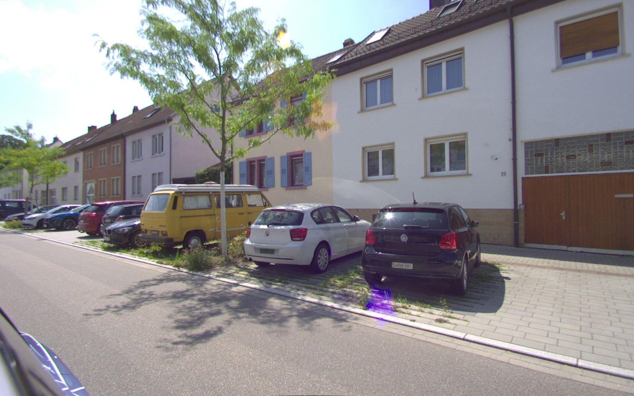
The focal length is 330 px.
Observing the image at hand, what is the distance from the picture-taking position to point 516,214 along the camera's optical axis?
1013 cm

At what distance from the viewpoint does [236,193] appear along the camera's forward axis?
11.1 metres

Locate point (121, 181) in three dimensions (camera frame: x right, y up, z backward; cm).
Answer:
(-1679, 129, -2907)

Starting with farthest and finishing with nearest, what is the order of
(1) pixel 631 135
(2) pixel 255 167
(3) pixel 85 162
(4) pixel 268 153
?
(3) pixel 85 162
(2) pixel 255 167
(4) pixel 268 153
(1) pixel 631 135

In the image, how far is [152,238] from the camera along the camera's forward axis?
9.55 meters

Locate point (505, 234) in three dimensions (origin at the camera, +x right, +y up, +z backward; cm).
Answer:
(603, -115, -1027)

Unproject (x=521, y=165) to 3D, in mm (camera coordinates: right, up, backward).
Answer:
(6370, 921, -10000)

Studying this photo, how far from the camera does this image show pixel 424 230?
5.07m

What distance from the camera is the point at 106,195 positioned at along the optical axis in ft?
102

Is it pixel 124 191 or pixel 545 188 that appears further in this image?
pixel 124 191

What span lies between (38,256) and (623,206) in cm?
1633

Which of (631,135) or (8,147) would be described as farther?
(8,147)

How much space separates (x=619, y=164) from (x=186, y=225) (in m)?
11.9

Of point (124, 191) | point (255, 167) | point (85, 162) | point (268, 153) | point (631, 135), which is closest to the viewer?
point (631, 135)

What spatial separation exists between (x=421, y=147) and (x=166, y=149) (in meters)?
19.2

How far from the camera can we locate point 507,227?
33.4ft

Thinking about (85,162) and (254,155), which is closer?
(254,155)

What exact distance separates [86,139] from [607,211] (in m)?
50.6

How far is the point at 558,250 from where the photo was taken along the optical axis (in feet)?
30.7

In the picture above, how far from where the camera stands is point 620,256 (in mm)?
8323

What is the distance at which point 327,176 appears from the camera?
1485 cm

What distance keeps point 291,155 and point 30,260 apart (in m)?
10.5

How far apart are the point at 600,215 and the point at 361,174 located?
7.59 m
